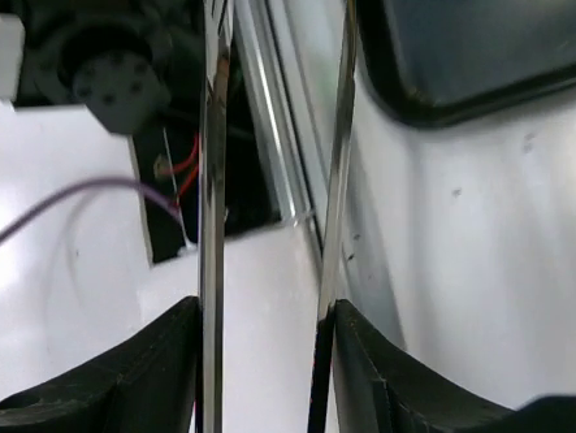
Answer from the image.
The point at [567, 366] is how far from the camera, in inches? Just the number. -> 9.3
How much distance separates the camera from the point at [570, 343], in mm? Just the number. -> 235
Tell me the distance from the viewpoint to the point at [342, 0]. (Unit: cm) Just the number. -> 30.4
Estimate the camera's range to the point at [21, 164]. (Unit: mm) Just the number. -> 445
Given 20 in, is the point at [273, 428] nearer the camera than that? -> Yes.
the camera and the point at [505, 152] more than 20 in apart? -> No.
